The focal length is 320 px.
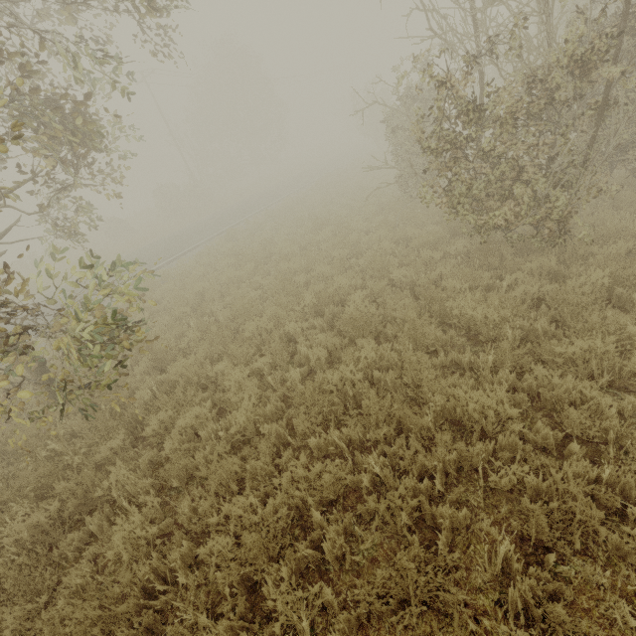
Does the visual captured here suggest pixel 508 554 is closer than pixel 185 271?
Yes

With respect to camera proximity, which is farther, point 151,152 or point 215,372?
point 151,152

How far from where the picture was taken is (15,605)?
3471 mm

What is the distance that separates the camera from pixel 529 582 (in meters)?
2.43

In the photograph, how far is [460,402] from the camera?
3.72m

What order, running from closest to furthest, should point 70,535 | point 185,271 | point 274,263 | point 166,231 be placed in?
1. point 70,535
2. point 274,263
3. point 185,271
4. point 166,231

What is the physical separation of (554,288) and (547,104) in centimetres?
299

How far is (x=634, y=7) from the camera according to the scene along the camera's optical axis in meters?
5.68

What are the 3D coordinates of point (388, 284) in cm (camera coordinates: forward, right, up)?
(792, 175, 83)

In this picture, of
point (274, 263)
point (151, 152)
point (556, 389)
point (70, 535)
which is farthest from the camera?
point (151, 152)

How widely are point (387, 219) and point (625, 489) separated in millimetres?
9230

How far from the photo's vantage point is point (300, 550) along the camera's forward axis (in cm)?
315

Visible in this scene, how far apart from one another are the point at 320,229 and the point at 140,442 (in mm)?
10022

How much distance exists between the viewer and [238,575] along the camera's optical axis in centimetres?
297

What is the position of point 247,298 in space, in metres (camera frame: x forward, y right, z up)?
(8.40, -1.85, 0.51)

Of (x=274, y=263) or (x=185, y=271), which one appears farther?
(x=185, y=271)

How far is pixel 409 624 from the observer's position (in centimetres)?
266

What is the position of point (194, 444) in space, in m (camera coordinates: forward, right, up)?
(4.84, -1.88, -1.93)

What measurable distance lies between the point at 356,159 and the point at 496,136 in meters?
25.1

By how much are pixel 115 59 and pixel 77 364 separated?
14.9 ft

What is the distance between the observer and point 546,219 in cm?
612

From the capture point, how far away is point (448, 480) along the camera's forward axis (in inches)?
140
